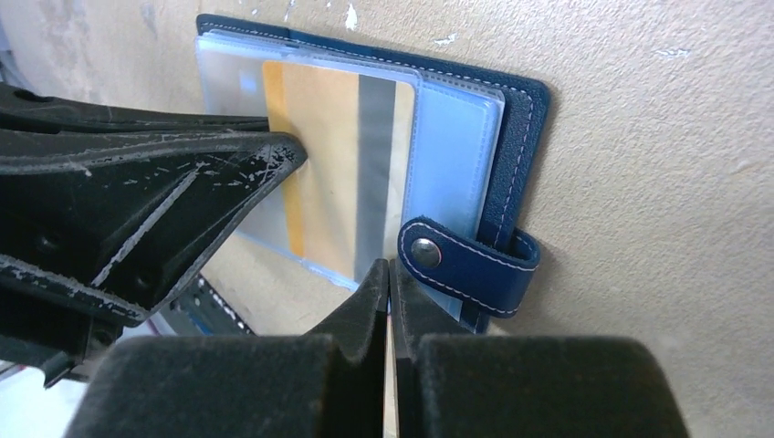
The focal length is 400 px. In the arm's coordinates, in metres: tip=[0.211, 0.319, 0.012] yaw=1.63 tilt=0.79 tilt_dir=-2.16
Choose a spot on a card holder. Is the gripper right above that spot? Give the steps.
Card holder: pixel (496, 255)
Spot straight below the gripper: (403, 257)
Offset right in the picture ≈ 0.045 m
Offset up in the picture ≈ 0.024 m
Picture right, in the arm's axes = (cos(yaw), sin(yaw)) = (cos(1.63), sin(1.63)) = (-0.059, 0.998)
Picture up, in the arm's axes = (-sin(yaw), cos(yaw)) = (-0.998, -0.059)
Move = offset right × picture right + offset up × picture up = 0.045 × (-0.059, 0.998) + 0.024 × (-0.998, -0.059) = (-0.027, 0.043) m
Target = tip + move = (0.211, 0.319) + (-0.027, 0.043) = (0.184, 0.362) m
Length of the move = √((-0.027)² + 0.043²) = 0.051 m
Lined up (within 0.02 m)? 0.051 ≥ 0.02, so no
